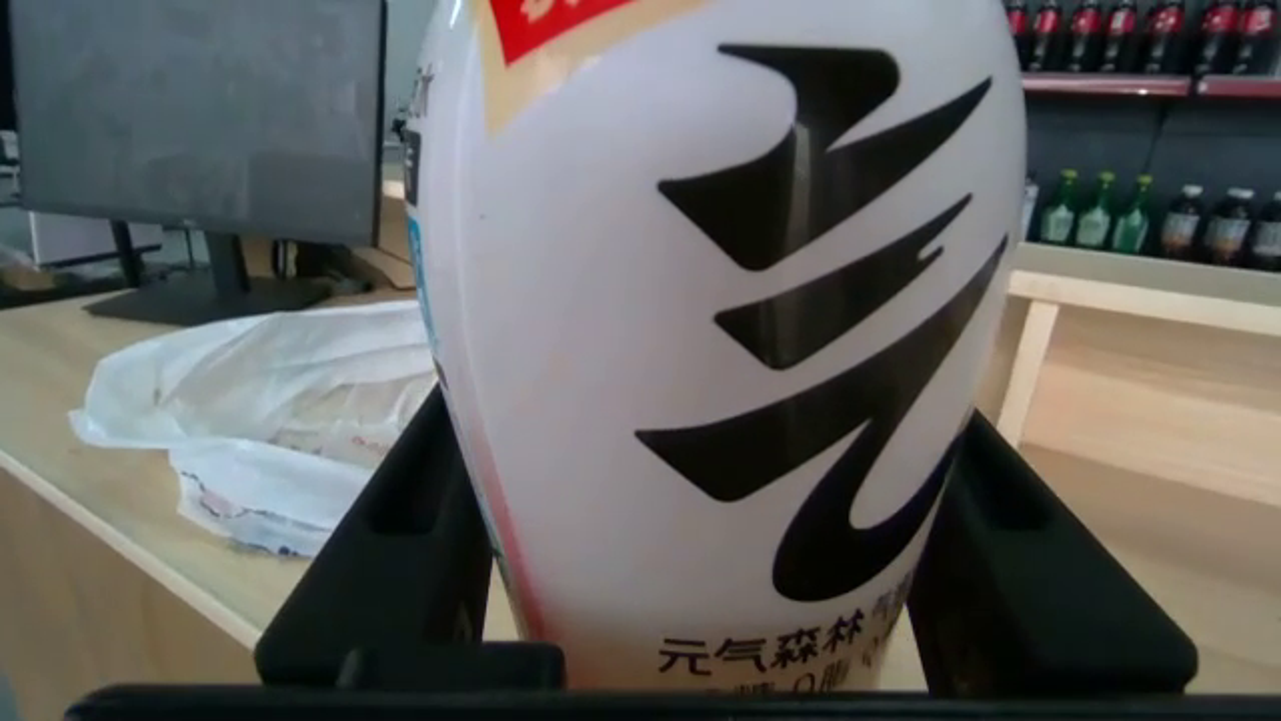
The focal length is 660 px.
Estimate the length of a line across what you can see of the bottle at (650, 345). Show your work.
Physical size ≈ 5.9 cm
Edges: (431, 345), (987, 345)
Size in pixels = 987 - 431 = 556 px
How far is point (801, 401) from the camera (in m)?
0.062
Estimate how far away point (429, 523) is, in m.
0.085
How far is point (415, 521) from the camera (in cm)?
8.6
